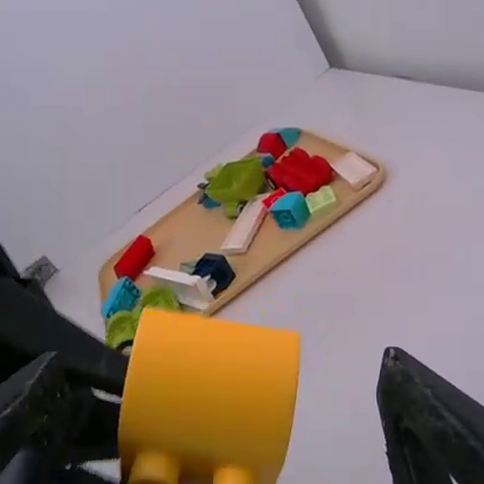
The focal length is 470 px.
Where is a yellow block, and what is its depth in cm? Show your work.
Position in the image: (208, 385)
Edges: (123, 394), (293, 416)
Span in pixels = sqrt((293 - 123)^2 + (416 - 394)^2) = 171 px
Actual span: about 3.1 cm
Depth = focal length * actual span / span in pixels = 470 * 3.1 / 171 = 8.5 cm
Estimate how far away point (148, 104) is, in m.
0.795
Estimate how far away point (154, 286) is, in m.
0.548
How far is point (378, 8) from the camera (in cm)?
66.5
